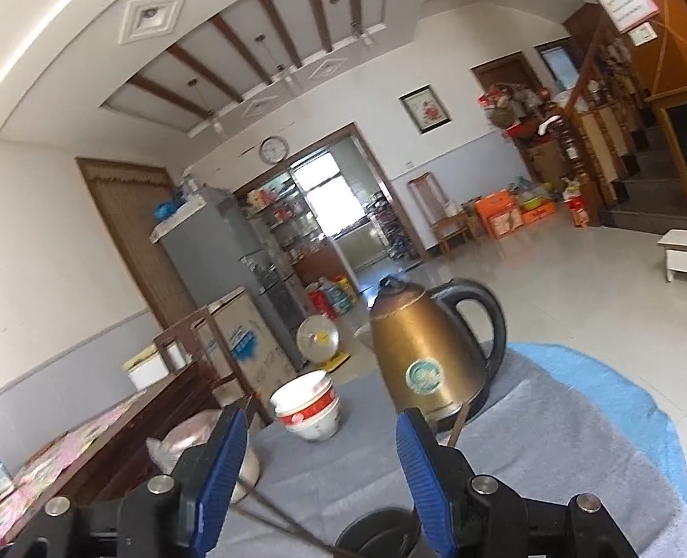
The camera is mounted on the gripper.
| Euclidean the surface at x=82, y=529–the surface at x=216, y=371 | 181 centimeters. |
| nearest pick (the surface at x=230, y=118, the surface at x=82, y=529) | The surface at x=82, y=529. |
| the surface at x=223, y=16 distance from viewpoint | 217 centimeters. |
